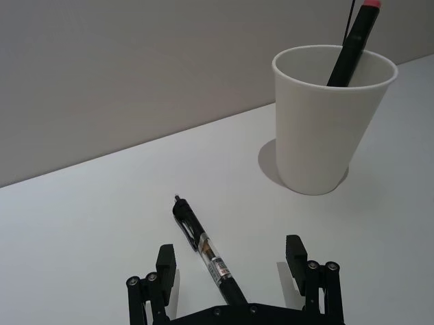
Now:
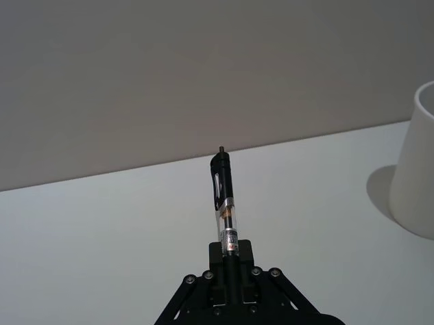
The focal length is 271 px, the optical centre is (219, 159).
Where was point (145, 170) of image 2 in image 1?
[19, 184]
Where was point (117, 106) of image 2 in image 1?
out of view
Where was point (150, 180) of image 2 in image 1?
[26, 195]
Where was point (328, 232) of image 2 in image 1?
[225, 208]
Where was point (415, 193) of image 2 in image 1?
[291, 154]
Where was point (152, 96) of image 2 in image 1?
[9, 96]
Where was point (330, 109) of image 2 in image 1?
[218, 93]
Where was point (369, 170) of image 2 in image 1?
[259, 145]
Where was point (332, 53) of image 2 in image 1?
[206, 36]
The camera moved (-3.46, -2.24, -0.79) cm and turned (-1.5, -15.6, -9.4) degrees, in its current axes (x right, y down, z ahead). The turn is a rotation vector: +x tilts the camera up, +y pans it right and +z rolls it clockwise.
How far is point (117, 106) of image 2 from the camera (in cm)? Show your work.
In image 1: out of view, so can't triangulate
Depth by eye: about 29.2 cm
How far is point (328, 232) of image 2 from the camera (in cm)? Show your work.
In image 1: (225, 208)
Lens distortion: small
With the camera's turn undone = (225, 208) rotated by (1.5, 15.6, 9.4) degrees = (293, 209)
Shift in x = 293 - 328 = -35 px
Pixels from centre = 293 - 219 = 74 px
Depth = (focal length * move right - pixels from centre * move ahead) / shift = (271 * (-3.46) - 74 * (-0.79)) / (-35) = (-937.66 - (-58.46)) / (-35) = -879.2 / (-35) = 25.1 cm
